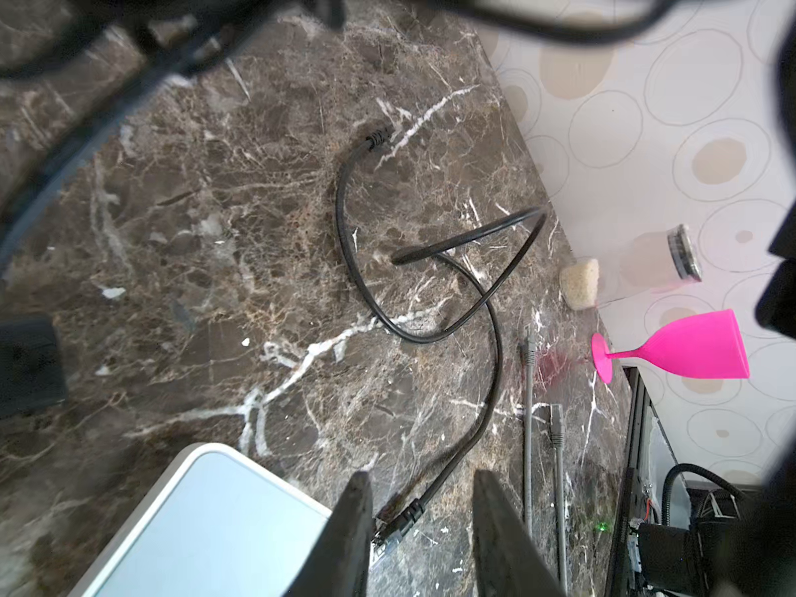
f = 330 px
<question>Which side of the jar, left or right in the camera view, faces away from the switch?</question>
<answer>right</answer>
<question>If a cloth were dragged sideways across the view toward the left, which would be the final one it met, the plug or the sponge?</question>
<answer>the plug</answer>
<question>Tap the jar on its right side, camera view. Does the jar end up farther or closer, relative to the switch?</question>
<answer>closer</answer>
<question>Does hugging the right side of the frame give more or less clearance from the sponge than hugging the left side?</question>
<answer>less</answer>
